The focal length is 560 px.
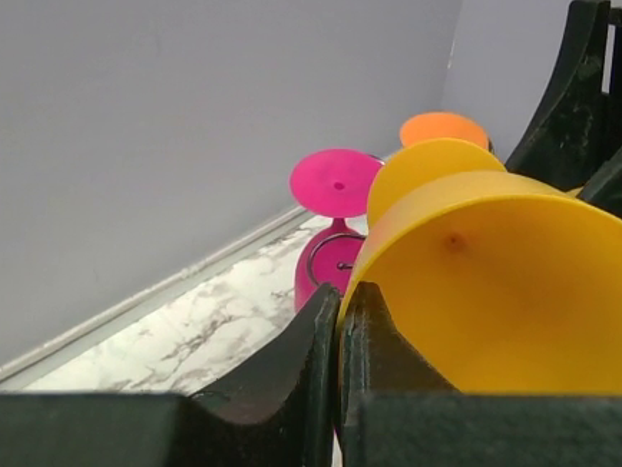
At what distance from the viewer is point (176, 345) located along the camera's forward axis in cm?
72.4

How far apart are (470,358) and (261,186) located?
26.65 inches

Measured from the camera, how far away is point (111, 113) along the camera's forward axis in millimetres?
615

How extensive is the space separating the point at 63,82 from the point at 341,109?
415 millimetres

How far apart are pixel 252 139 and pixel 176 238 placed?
16.8 cm

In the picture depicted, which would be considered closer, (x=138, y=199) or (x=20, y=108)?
(x=20, y=108)

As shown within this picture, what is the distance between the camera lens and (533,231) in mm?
166

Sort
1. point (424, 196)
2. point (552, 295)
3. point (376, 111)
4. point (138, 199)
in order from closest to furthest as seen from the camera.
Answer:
point (424, 196) → point (552, 295) → point (138, 199) → point (376, 111)

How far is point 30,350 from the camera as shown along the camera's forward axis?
719mm

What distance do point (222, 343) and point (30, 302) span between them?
223 millimetres

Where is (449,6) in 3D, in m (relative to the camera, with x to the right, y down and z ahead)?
(0.227, -0.373, 0.895)

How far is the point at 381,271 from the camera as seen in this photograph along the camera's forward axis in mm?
182

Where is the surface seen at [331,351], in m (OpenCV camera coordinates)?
(0.004, 0.022, 0.105)

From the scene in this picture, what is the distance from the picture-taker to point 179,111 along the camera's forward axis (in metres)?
0.67

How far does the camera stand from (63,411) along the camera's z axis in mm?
35

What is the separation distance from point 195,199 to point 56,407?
0.74 metres

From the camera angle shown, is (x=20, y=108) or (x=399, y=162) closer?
(x=399, y=162)

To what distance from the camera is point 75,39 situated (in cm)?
54.7

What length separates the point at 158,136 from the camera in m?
0.67

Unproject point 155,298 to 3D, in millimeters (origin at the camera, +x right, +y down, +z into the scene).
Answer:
(-207, 87, 783)

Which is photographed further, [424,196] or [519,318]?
[519,318]

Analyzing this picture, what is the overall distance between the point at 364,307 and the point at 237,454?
0.08 metres

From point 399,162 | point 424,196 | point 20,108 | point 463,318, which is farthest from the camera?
point 20,108
